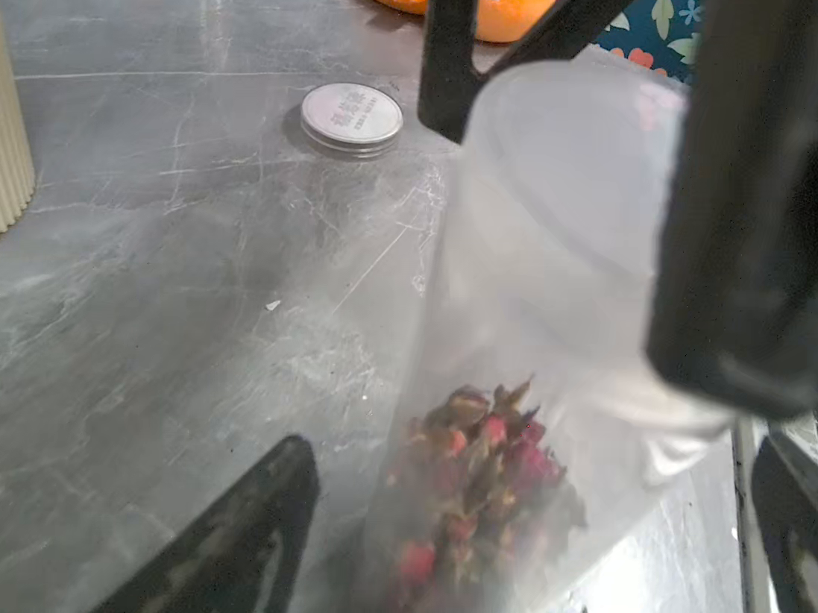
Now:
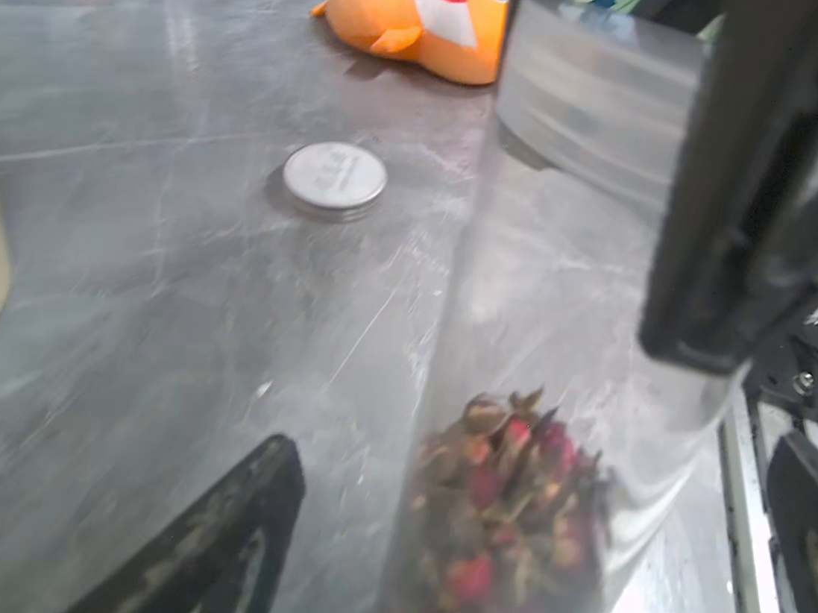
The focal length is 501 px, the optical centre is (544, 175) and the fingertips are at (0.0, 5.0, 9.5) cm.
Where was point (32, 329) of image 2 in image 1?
[51, 233]
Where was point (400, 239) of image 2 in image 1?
[415, 180]
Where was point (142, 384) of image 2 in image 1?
[155, 291]
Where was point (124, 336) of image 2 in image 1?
[139, 246]
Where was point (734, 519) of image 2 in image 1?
[742, 473]
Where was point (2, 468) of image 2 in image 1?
[17, 354]
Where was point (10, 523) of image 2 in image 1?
[22, 404]
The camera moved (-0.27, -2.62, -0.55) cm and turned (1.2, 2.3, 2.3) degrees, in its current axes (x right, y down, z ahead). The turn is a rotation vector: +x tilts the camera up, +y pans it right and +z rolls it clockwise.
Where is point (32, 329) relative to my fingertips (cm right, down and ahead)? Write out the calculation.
Match in image 1: (51, 233)
Lens distortion: small, but non-square pixels can throw off triangulation
Depth ≈ 22.1 cm
Right of the camera ≈ -22.7 cm
Down from the camera ≈ 6.4 cm
From the fingertips = (right, down, depth) - fingertips = (-22.7, 6.4, 22.1) - (0.0, 5.0, 9.5) = (-22.7, 1.4, 12.6) cm
Would the fingertips close on that exact spot? no
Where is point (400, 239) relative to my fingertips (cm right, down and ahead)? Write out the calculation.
Match in image 1: (415, 180)
Lens distortion: small, but non-square pixels can throw off triangulation
Depth ≈ 33.0 cm
Right of the camera ≈ -9.5 cm
Down from the camera ≈ 3.9 cm
From the fingertips = (right, down, depth) - fingertips = (-9.5, 3.9, 33.0) - (0.0, 5.0, 9.5) = (-9.5, -1.1, 23.5) cm
Would the fingertips close on that exact spot? no
